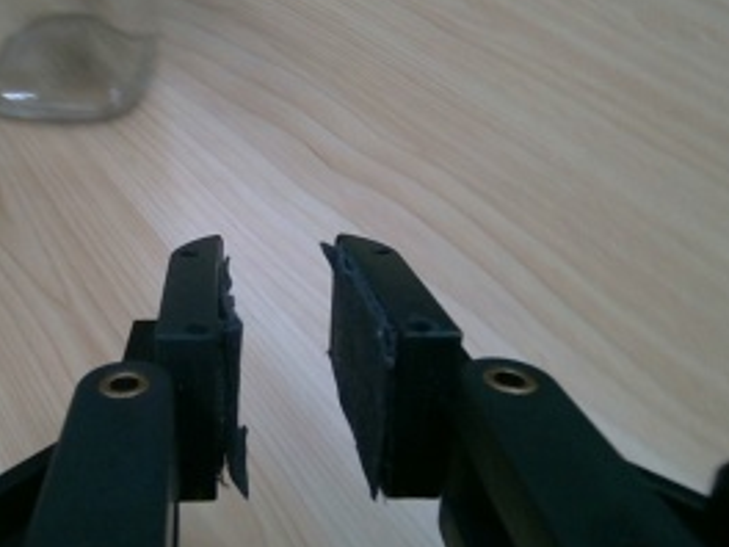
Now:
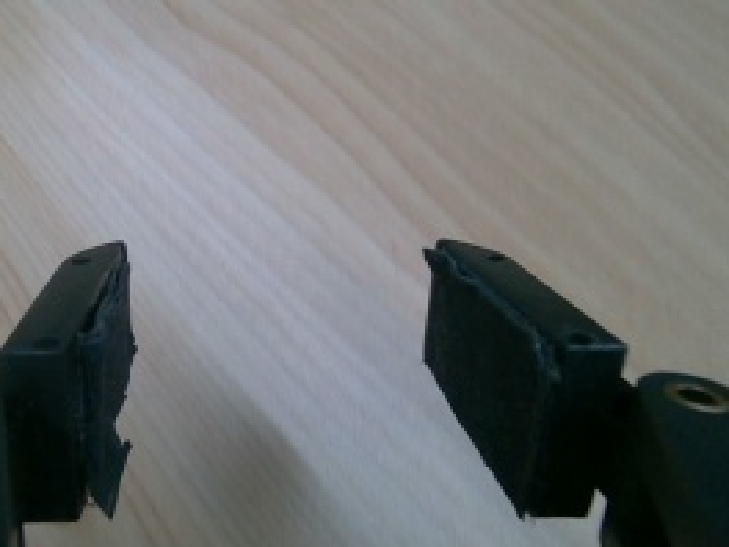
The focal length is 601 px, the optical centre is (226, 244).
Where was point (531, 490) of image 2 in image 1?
on the gripper
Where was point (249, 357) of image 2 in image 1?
hidden
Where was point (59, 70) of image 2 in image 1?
[231, 216]
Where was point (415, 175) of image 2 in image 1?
[556, 293]
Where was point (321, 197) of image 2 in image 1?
[469, 317]
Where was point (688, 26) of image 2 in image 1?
out of view
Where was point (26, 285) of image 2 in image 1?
hidden
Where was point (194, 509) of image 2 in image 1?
out of view
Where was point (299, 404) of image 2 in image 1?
hidden
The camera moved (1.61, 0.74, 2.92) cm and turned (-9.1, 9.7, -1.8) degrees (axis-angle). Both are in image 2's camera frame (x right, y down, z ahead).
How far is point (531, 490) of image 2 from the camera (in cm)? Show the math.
In image 1: it moves with the camera, so can't triangulate
Depth ~ 7.2 cm
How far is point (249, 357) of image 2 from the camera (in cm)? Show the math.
In image 1: hidden, so can't triangulate
Depth ~ 14.4 cm
